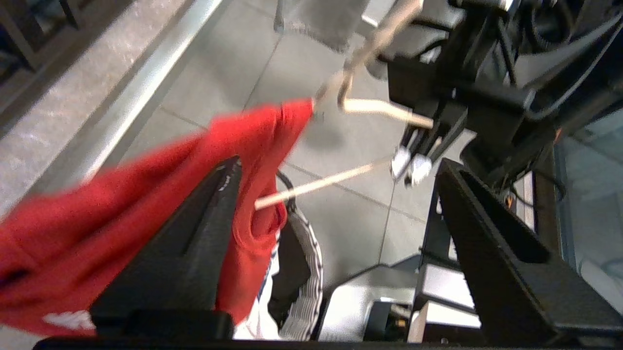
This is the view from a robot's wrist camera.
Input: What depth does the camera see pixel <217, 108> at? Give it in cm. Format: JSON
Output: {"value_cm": 125.2}
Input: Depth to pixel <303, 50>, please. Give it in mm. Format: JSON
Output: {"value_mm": 1501}
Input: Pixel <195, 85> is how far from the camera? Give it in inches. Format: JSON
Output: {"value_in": 50.8}
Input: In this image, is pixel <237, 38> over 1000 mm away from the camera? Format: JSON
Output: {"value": true}
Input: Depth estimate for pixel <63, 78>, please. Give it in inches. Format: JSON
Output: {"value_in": 31.6}
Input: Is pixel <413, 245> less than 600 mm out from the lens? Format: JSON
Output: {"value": false}
